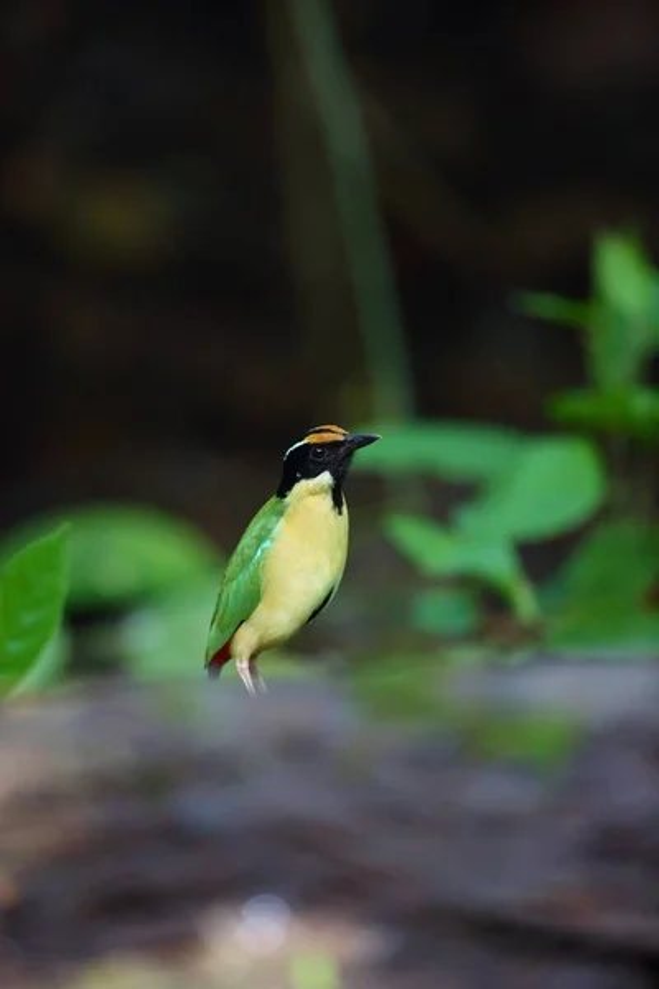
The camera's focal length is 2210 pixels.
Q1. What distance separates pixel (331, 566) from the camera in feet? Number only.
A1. 4.1

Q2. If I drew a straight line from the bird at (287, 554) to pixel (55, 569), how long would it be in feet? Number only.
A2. 0.7

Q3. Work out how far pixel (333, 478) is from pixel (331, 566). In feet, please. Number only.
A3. 0.2

